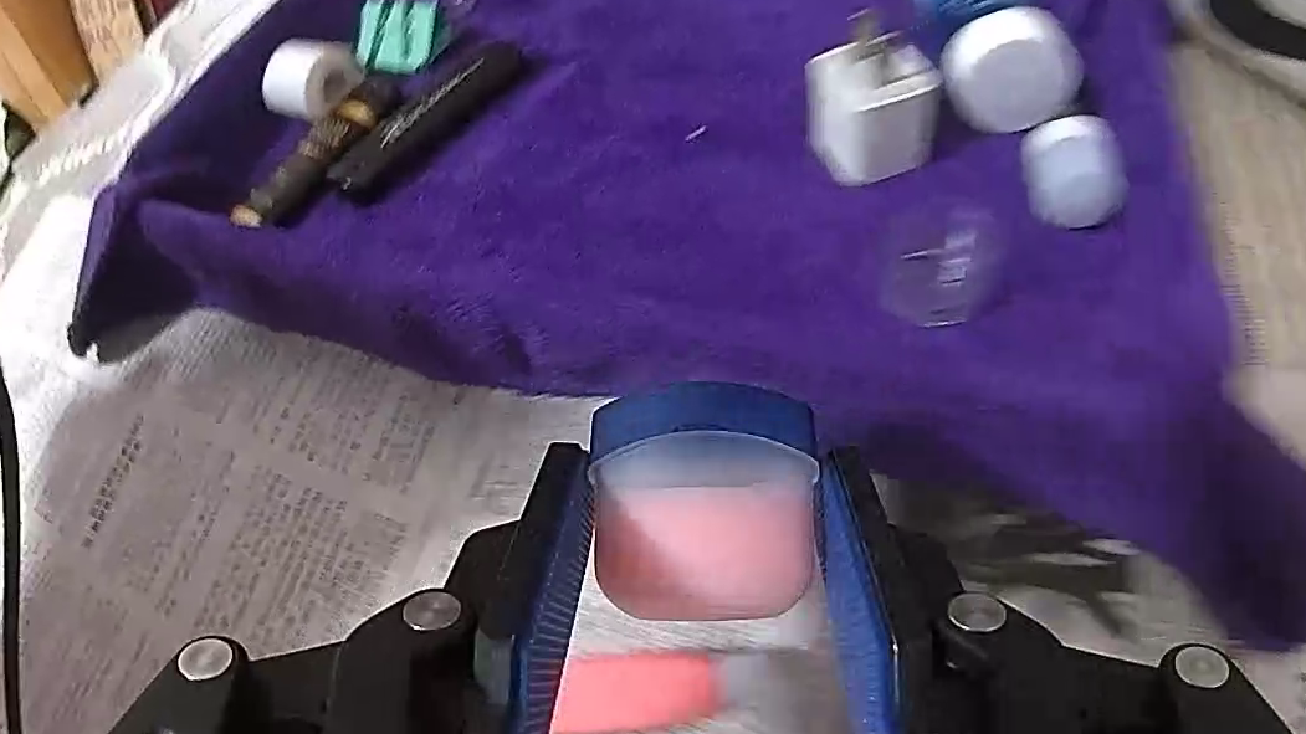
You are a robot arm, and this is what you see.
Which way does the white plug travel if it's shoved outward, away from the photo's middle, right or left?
right
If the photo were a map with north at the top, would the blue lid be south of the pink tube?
no
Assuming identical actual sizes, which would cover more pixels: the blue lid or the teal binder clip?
the blue lid
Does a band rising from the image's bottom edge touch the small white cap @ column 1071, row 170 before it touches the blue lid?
no
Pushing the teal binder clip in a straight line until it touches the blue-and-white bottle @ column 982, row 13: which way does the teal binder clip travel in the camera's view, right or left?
right
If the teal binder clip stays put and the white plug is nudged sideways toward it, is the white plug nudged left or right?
left
